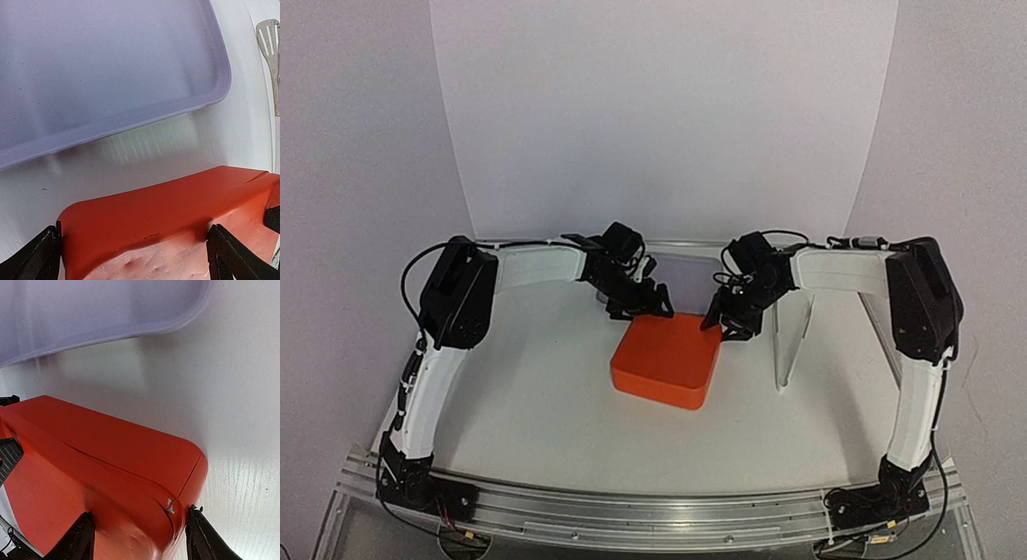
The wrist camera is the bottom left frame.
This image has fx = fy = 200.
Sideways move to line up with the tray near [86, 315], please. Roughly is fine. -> 4 cm left
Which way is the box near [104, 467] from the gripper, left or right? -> left
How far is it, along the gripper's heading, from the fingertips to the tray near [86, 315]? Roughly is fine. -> approx. 10 cm
